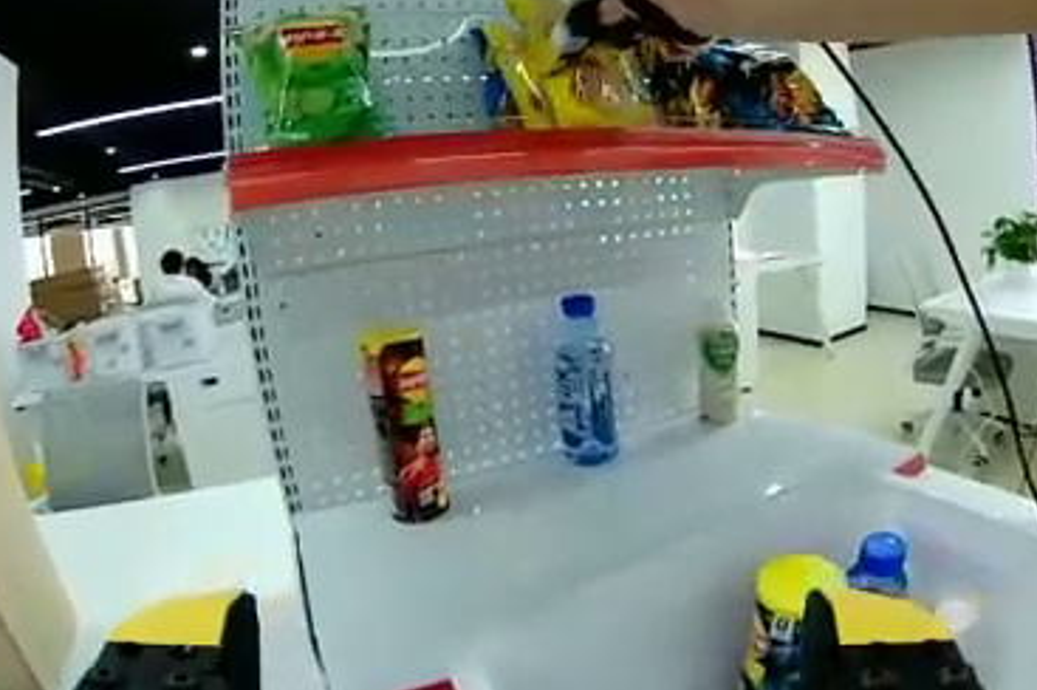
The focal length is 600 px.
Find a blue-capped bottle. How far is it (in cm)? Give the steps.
Position in the image: (583, 354)
Edge pixels: (578, 294), (590, 463)
Size in the image = sqrt((590 - 578)**2 + (463 - 294)**2) = 169 px
Actual size ~ 20.8 cm
Distance from the camera = focal length * actual size / size in the image = 600 * 20.8 / 169 = 73.8 cm
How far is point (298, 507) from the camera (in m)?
0.674
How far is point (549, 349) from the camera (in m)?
0.790
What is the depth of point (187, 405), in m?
2.279
